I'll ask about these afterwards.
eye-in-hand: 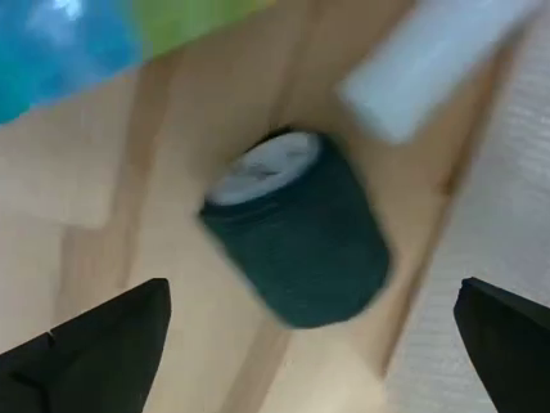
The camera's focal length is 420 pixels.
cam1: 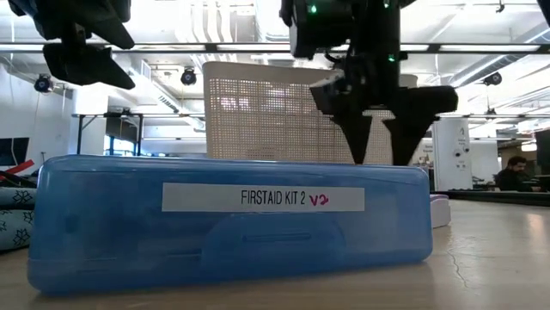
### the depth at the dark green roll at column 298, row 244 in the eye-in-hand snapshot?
12.2 cm

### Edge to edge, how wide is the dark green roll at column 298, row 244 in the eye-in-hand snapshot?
6.3 cm

